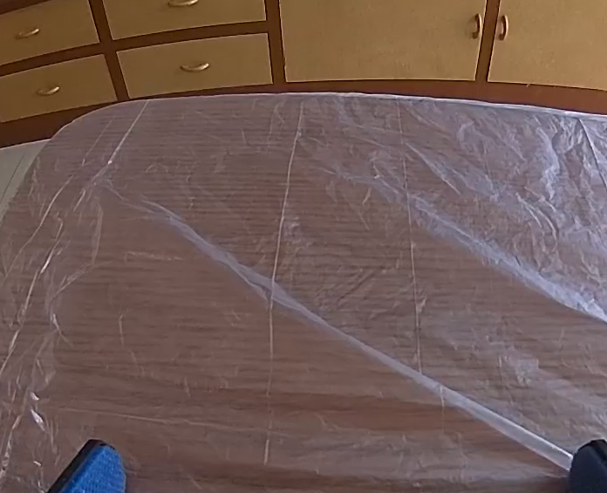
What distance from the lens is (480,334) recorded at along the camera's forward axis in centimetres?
12.9

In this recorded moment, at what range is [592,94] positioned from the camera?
1.457 m

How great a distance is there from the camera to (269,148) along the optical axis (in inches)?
7.12

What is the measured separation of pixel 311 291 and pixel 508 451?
0.064 meters

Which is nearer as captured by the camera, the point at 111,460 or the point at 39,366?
the point at 111,460

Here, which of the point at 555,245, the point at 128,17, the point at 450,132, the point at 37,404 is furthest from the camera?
the point at 128,17

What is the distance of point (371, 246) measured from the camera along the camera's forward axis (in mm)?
149

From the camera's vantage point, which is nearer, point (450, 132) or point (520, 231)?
point (520, 231)

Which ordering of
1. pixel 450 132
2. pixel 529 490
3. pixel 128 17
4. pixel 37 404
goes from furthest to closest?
1. pixel 128 17
2. pixel 450 132
3. pixel 37 404
4. pixel 529 490

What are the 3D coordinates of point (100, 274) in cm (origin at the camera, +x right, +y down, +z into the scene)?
(-5.9, 0.7, 14.9)

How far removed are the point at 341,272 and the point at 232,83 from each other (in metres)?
1.403

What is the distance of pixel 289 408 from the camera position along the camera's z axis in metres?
0.119

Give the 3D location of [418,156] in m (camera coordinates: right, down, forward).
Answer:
(0.038, -0.030, 0.175)

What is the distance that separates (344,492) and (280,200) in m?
0.090

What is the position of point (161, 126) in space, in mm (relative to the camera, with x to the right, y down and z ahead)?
(-53, -45, 194)

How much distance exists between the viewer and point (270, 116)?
193 mm

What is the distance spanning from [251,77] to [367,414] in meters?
1.430

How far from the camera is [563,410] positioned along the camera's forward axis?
0.113m

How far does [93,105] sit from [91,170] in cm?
145.6

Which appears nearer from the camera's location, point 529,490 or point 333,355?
point 529,490

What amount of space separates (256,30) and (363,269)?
1335 mm

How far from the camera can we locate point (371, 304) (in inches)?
5.38

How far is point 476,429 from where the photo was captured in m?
0.112
